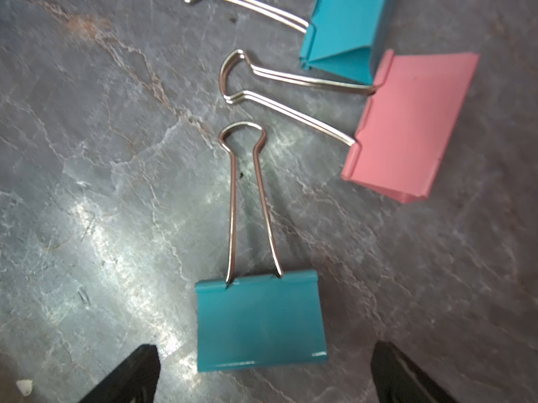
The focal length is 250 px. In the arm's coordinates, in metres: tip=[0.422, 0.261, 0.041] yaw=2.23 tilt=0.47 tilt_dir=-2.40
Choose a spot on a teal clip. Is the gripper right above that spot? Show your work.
Teal clip: pixel (260, 307)
Where the gripper would land: (263, 356)
Gap right in the image ~ -0.001 m
Gap up in the image ~ 0.016 m
Image right, in the arm's axes = (cos(yaw), sin(yaw)) = (cos(2.23), sin(2.23)) = (-0.612, 0.790)
Image up, in the arm's axes = (-sin(yaw), cos(yaw)) = (-0.790, -0.612)
Move = gap right * image right + gap up * image up = -0.001 * (-0.612, 0.790) + 0.016 * (-0.790, -0.612) = (-0.012, -0.011) m
Goal = tip + move = (0.422, 0.261) + (-0.012, -0.011) = (0.410, 0.250) m
Distance to move = sqrt((-0.012)**2 + (-0.011)**2) = 0.016 m
Lined up (within 0.02 m)? 0.016 < 0.02, so yes
